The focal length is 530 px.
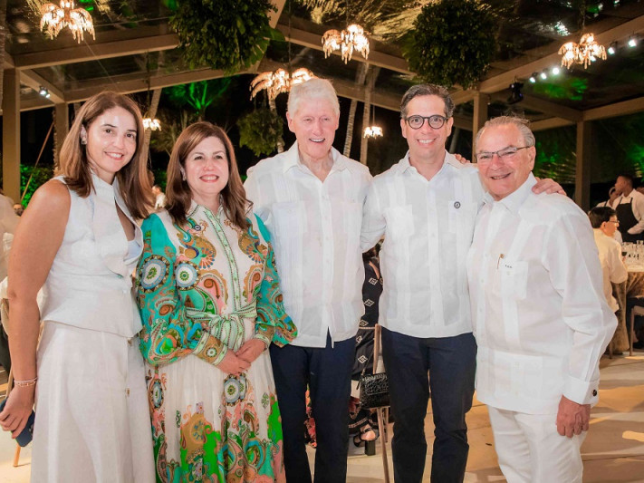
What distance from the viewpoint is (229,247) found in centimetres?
219

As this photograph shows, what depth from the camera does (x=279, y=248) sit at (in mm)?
2480

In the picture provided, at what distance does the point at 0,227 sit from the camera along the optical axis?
5030 millimetres

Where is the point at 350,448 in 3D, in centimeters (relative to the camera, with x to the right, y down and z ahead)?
(21, 149, 383)

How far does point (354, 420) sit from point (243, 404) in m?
1.81

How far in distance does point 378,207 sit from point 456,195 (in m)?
0.37

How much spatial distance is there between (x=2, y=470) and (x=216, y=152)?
2834 millimetres

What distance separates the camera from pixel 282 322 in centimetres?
231

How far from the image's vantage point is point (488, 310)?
6.88 ft

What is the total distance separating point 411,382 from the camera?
2527 mm

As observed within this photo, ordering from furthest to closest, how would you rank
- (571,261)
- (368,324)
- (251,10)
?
(251,10)
(368,324)
(571,261)

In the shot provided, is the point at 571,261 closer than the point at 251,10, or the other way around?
the point at 571,261

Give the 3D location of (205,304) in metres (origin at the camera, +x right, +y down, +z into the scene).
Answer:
(-0.46, 0.25, 2.10)

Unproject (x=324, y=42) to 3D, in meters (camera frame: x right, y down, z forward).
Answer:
(0.04, -3.02, 8.06)

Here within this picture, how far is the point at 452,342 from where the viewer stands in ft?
8.10

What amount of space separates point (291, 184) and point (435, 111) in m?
0.74

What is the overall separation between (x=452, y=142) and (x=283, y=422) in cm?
1578

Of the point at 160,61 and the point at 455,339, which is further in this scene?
the point at 160,61

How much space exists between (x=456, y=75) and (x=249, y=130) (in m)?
5.01

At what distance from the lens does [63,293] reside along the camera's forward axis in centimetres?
184

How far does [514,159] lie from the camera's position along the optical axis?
206cm

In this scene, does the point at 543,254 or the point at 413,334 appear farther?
the point at 413,334

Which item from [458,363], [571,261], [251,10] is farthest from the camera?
[251,10]
